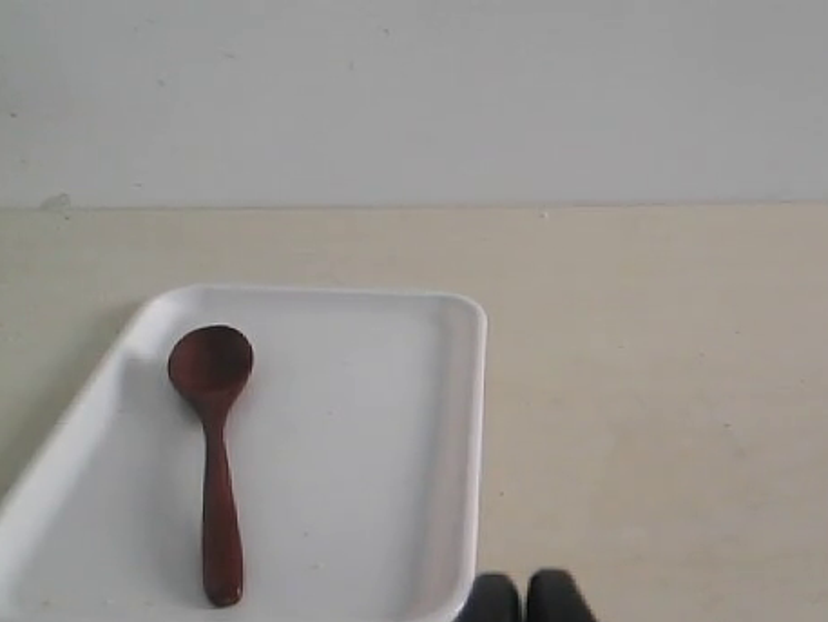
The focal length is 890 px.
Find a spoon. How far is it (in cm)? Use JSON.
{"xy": [214, 454], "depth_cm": 41.4}
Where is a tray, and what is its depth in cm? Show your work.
Position in the image: (372, 454)
Edges: (33, 458), (479, 473)
Span in the image = sqrt((479 - 33)^2 + (473 - 458)^2) = 446 px
Physical span ≈ 19.7 cm
Depth = focal length * physical span / span in the image = 890 * 19.7 / 446 = 39.3 cm
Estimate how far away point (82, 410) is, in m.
0.430
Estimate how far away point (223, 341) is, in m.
0.467
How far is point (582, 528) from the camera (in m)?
0.391
